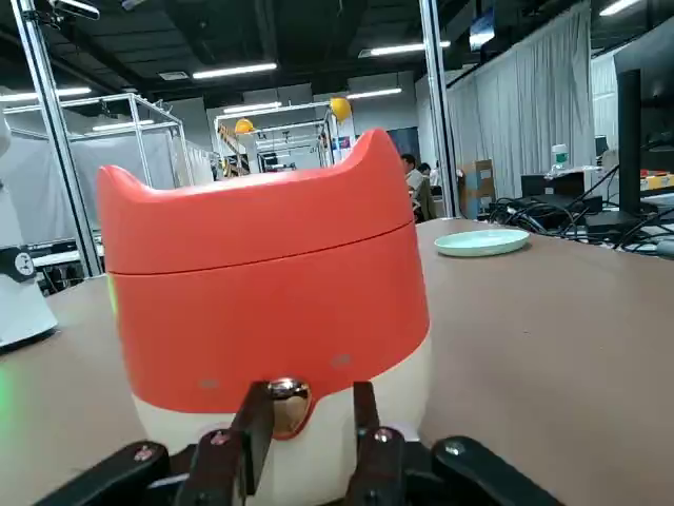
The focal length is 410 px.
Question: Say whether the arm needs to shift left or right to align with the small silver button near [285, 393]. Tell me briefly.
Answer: From what I can see, left.

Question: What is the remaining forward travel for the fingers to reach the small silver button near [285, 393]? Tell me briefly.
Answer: It's 12 millimeters.

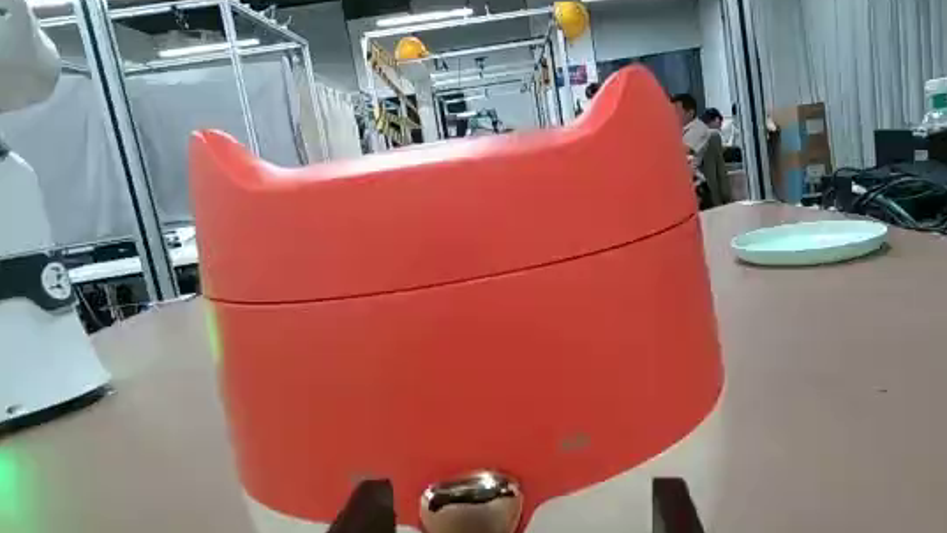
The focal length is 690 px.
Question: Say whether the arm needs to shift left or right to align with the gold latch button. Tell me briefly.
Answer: From what I can see, left.

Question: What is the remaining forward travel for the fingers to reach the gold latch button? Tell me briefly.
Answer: It's 18 millimeters.

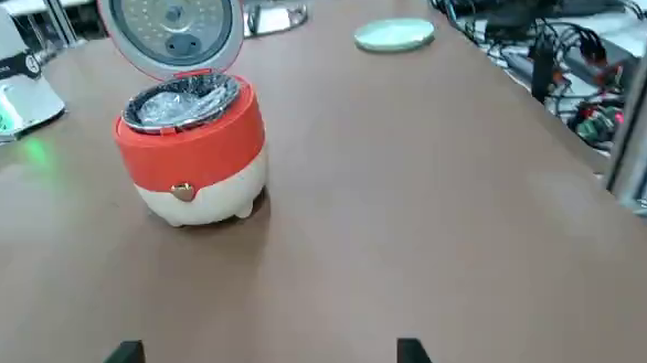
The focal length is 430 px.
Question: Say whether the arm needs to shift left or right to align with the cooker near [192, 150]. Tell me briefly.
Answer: From what I can see, left.

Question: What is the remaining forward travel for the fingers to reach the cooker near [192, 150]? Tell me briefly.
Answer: It's 314 millimeters.

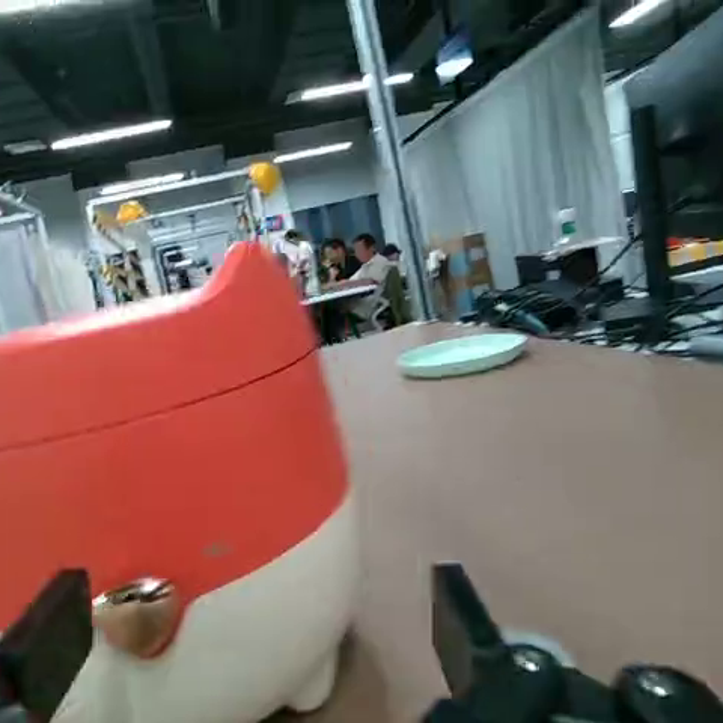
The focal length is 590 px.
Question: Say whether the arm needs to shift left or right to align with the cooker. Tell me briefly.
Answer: From what I can see, left.

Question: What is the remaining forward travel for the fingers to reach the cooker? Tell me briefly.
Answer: It's 30 millimeters.

